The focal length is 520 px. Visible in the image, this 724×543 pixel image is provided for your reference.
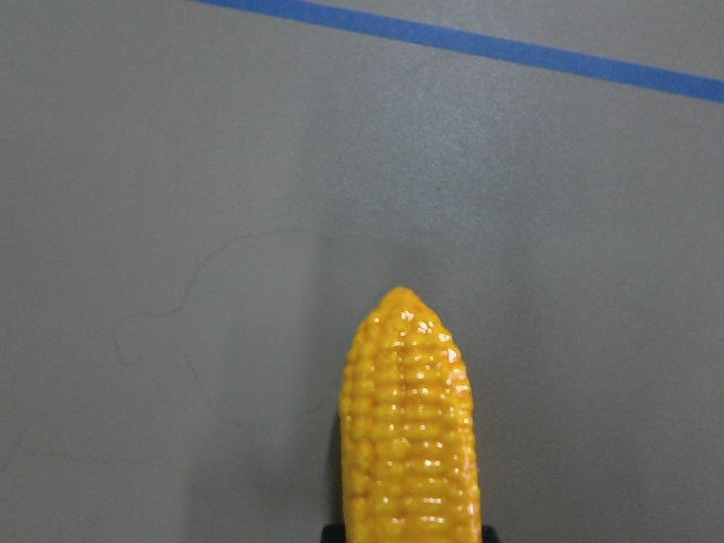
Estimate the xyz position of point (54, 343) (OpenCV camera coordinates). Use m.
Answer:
(-0.106, 0.025, 0.180)

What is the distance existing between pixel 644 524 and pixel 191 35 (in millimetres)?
241

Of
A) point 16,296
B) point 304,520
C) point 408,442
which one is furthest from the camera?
point 16,296

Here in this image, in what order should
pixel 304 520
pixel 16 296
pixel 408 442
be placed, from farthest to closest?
pixel 16 296 → pixel 304 520 → pixel 408 442

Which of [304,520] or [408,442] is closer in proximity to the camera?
[408,442]

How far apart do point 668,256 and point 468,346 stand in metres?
0.079

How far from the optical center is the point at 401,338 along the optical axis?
0.144 metres

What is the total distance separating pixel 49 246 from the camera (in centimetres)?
18.9

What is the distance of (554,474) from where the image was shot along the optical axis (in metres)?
0.166

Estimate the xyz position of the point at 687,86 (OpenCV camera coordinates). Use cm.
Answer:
(12.7, -7.2, 20.3)

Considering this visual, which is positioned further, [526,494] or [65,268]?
[65,268]

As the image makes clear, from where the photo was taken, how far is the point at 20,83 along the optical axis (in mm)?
208

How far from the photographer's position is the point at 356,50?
210mm

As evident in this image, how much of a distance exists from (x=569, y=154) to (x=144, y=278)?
0.533ft

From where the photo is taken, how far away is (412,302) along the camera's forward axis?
15.2 centimetres

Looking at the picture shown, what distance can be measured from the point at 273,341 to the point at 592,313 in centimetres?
11.0

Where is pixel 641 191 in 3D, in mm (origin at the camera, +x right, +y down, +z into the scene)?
(103, -29, 192)

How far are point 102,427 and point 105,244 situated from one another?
0.064m

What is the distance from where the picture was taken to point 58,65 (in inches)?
8.26

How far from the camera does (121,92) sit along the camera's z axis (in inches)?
8.12

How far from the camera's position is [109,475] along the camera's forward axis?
0.169 m

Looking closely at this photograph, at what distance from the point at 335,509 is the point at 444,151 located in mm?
131

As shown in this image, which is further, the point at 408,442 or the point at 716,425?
the point at 716,425
